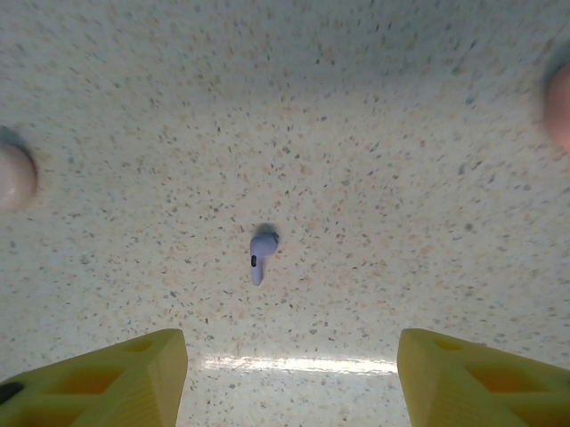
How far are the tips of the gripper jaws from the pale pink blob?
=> 24.0 centimeters.
